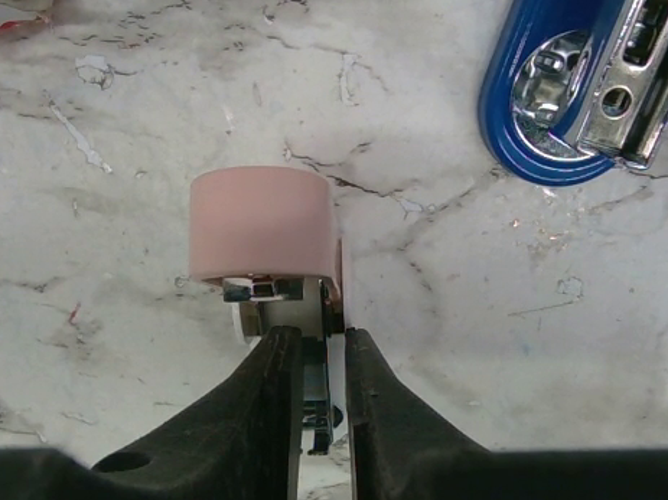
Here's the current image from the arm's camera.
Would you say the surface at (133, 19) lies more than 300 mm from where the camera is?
no

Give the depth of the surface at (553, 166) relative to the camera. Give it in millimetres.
142 mm

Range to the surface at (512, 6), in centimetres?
13.5 cm

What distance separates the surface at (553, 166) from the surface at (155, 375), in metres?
0.121 m

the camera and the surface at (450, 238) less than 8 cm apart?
no

